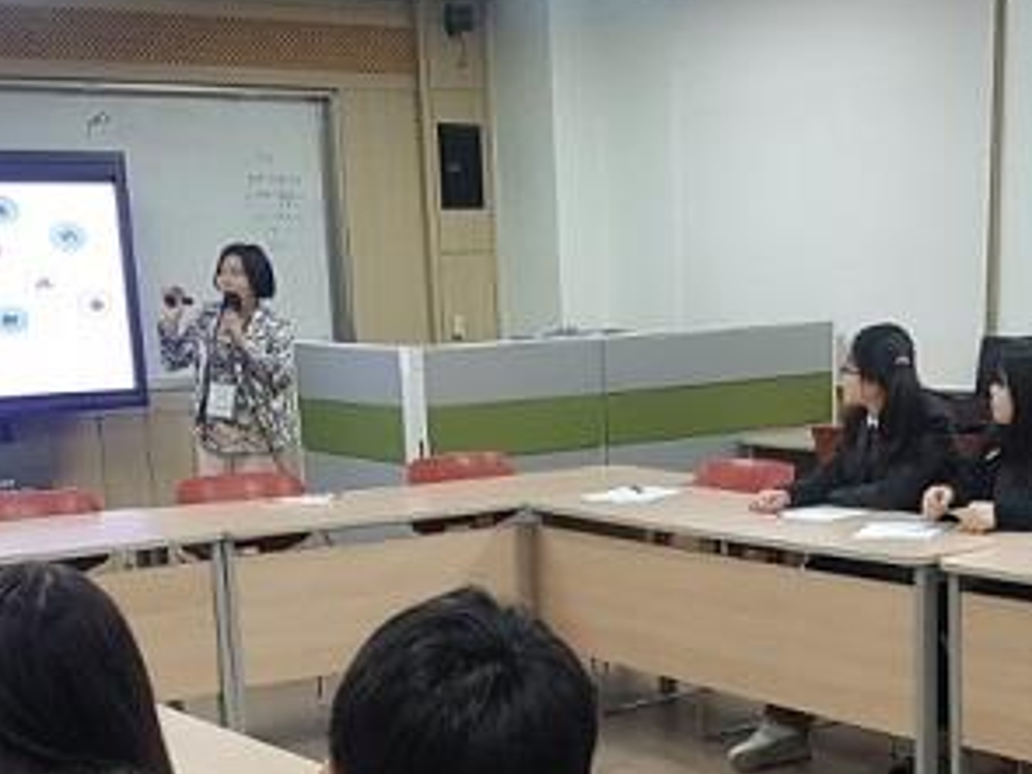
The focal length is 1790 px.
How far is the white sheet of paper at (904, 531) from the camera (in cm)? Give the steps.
Edge pixels: (855, 531), (945, 531)
Actual span ≈ 23.6 cm
Span in the image = 945 − 855 = 90 px
Distance from the camera = focal length × actual span / span in the image = 1790 × 23.6 / 90 = 469.4 cm
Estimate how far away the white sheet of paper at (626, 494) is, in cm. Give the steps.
Edge pixels: (584, 495), (679, 491)
Actual span ≈ 30.1 cm
Span in the image = √((679 − 584)² + (495 − 491)²) = 95 px
Distance from the camera = focal length × actual span / span in the image = 1790 × 30.1 / 95 = 567.1 cm
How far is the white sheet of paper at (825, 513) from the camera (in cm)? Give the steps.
Edge pixels: (780, 513), (867, 513)
Actual span ≈ 24.3 cm
Span in the image = 867 − 780 = 87 px
Distance from the camera = focal length × actual span / span in the image = 1790 × 24.3 / 87 = 500.0 cm
